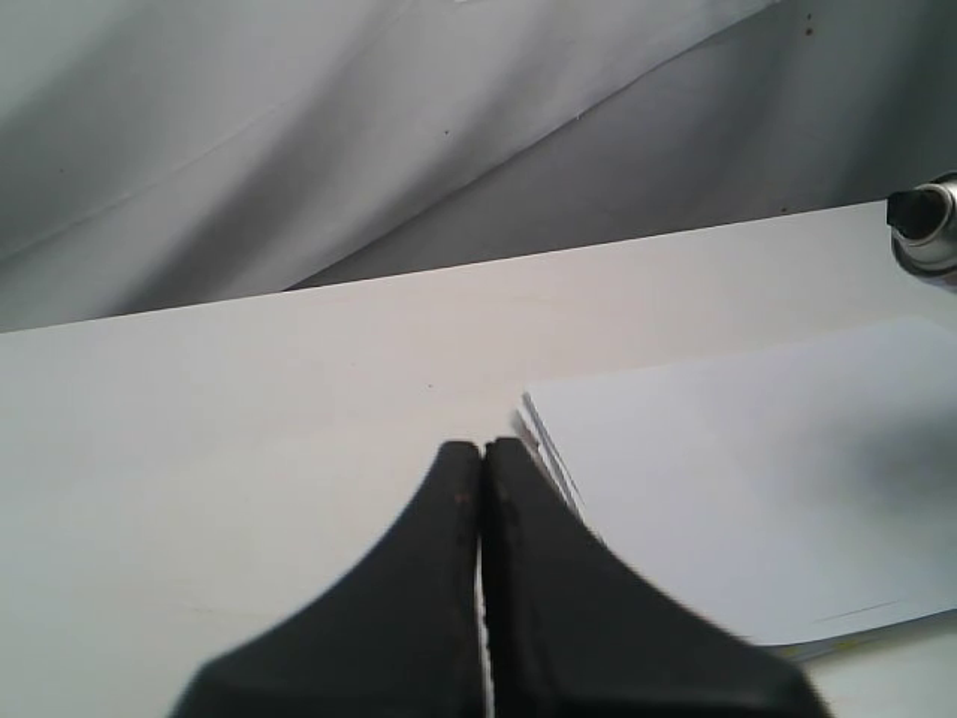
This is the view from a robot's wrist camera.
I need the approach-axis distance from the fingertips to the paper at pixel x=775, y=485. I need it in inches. around 9.9 inches
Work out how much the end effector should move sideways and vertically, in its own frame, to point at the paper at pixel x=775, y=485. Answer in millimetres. right: 163 millimetres, down: 153 millimetres
